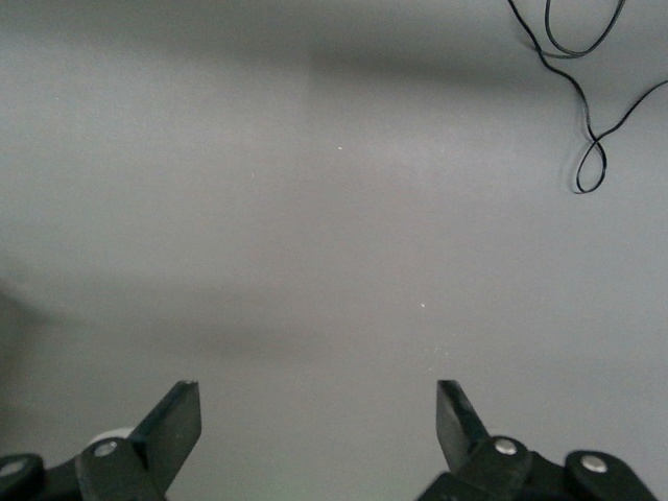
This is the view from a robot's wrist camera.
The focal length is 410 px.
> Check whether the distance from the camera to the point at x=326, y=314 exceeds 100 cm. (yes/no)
No.
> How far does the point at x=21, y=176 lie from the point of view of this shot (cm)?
57.2 cm.
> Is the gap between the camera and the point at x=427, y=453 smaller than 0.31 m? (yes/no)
No.
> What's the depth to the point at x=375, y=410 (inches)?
24.7 in.
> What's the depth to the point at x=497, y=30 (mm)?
540 mm.
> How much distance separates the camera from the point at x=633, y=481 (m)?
0.091 m.
